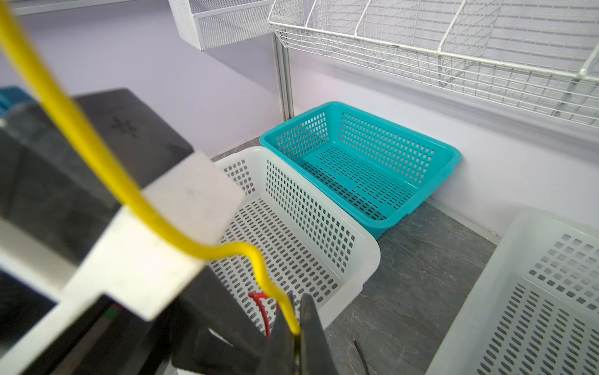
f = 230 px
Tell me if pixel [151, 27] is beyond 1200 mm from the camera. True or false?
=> false
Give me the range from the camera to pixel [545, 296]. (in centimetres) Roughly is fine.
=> Somewhere near 34 cm.
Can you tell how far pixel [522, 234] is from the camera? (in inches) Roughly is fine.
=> Maybe 13 in.
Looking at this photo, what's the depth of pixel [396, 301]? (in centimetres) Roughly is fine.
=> Approximately 36 cm.
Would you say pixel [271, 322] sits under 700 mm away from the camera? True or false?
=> true
